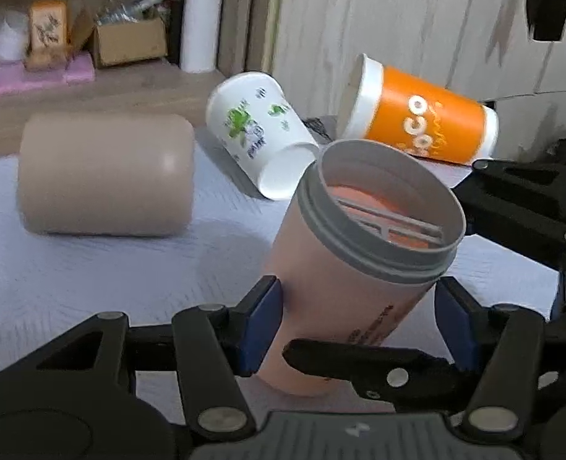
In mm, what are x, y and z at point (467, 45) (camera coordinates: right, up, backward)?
(352, 354, -788)

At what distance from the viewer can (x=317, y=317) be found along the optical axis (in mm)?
154

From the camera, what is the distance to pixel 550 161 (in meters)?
1.202

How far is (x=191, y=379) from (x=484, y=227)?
15.1cm

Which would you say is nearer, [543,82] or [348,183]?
[348,183]

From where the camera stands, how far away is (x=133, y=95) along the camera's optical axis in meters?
0.645

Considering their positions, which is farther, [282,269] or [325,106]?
[325,106]

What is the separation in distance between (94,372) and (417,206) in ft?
0.409

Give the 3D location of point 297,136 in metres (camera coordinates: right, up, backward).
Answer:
(0.009, 0.064, -0.314)

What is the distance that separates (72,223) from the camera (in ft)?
0.868

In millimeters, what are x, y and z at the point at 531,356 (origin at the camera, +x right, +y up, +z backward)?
(44, -25, -74)

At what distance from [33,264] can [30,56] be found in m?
0.562

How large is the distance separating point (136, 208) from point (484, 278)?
0.230m

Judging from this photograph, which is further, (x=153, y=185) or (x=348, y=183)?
(x=153, y=185)

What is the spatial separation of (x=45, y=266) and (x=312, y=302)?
192mm

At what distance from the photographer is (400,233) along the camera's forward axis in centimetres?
14.9

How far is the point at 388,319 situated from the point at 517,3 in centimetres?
90.5

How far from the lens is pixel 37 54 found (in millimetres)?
655

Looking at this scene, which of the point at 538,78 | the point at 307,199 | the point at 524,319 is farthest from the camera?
the point at 538,78

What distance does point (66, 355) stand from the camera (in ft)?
0.287

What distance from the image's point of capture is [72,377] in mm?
72

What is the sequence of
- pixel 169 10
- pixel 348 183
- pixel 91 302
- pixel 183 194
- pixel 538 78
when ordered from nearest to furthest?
pixel 348 183 < pixel 91 302 < pixel 183 194 < pixel 169 10 < pixel 538 78

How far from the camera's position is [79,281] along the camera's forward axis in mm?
256
